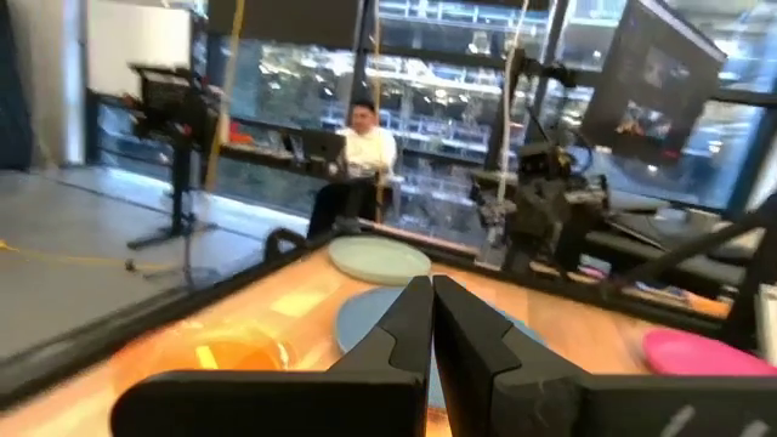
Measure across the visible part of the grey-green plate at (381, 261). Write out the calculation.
Actual span ≈ 17.7 cm
Edge pixels: (329, 254), (430, 267)
Apparent span = √((430 − 329)² + (267 − 254)²) = 102 px
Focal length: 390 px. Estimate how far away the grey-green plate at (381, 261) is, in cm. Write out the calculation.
Distance = focal length × actual span ÷ apparent span = 390 × 17.7 ÷ 102 = 67.7 cm
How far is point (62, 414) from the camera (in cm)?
29.1
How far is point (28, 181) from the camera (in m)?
3.184
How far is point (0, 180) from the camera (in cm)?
307.8
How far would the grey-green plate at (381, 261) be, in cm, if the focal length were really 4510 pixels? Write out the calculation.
Distance = focal length × actual span ÷ apparent span = 4510 × 17.7 ÷ 102 = 782.6 cm
